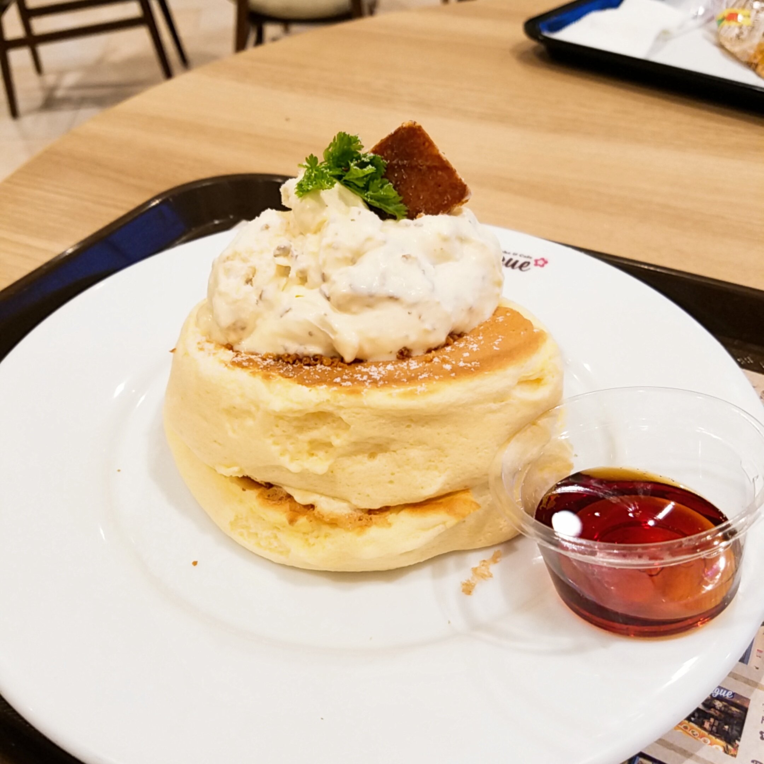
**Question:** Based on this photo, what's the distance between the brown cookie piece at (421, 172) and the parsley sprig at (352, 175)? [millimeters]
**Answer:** about 19 millimetres

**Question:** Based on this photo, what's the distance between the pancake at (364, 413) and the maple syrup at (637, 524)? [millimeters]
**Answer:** about 76 millimetres

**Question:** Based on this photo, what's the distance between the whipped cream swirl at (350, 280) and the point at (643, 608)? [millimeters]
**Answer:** about 112 millimetres

